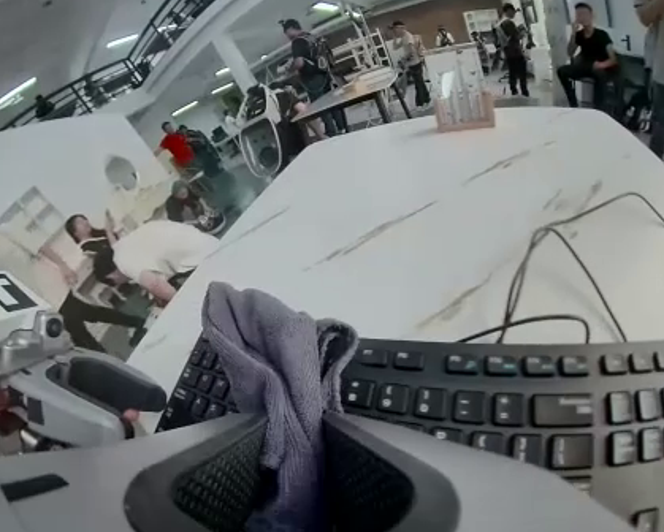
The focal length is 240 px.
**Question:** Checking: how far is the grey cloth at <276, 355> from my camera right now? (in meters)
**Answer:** 0.098 meters

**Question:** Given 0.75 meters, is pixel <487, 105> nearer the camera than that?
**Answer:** yes

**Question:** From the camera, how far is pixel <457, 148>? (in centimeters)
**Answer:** 33.6 centimeters

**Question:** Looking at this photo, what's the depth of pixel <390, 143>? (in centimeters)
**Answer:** 43.5 centimeters

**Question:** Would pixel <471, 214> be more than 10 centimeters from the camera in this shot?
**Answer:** yes

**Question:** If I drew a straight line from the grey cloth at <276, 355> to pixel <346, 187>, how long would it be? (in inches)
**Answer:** 12.3 inches

